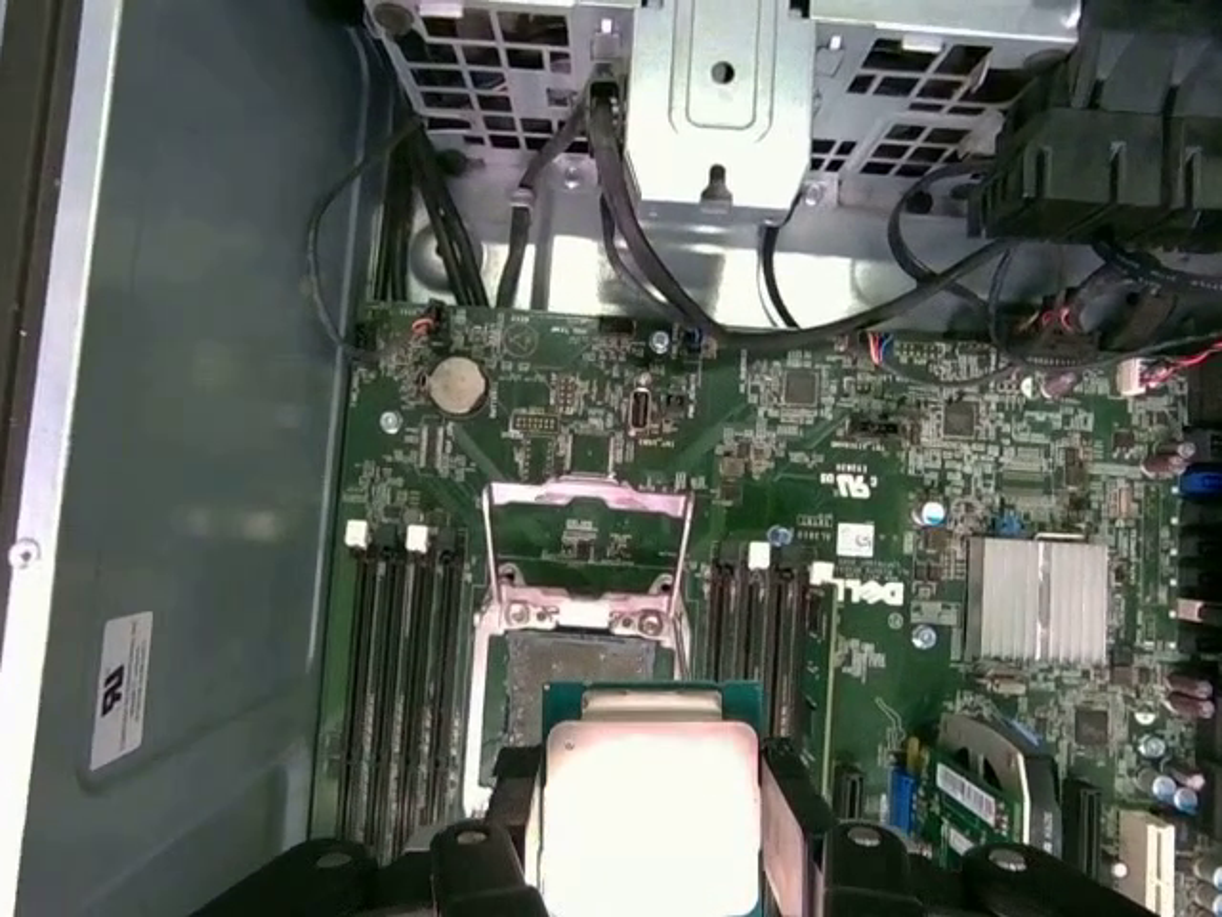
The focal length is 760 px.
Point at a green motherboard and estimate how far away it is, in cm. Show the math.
Position in the image: (829, 520)
Opposite edges: (332, 577), (1171, 620)
Span in pixels = √((1171 − 332)² + (620 − 577)²) = 840 px
Real span ≈ 29.8 cm
Distance from the camera = focal length × real span ÷ span in pixels = 760 × 29.8 ÷ 840 = 27.0 cm
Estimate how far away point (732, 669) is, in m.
0.26
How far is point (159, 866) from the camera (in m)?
0.18
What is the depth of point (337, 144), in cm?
25.2
